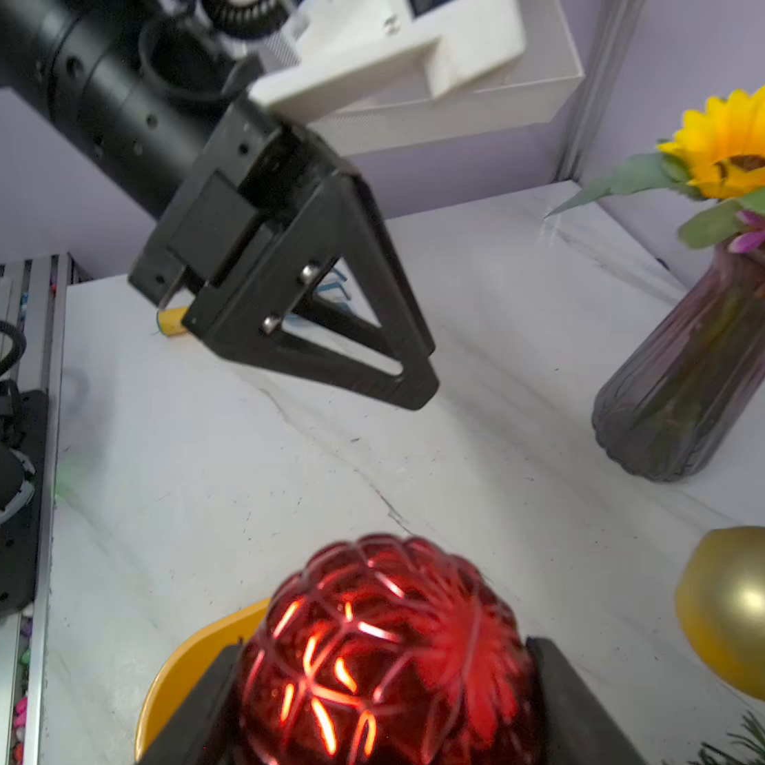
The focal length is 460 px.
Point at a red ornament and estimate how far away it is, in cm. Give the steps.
Pixel: (347, 659)
Endpoints: (239, 680), (533, 680)
Size in pixels = 533 - 239 = 294 px
Real size ≈ 4.7 cm
Depth = focal length × real size / size in pixels = 460 × 4.7 / 294 = 7.4 cm
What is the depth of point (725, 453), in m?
0.434
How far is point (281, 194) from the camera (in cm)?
15.3
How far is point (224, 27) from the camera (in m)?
0.160
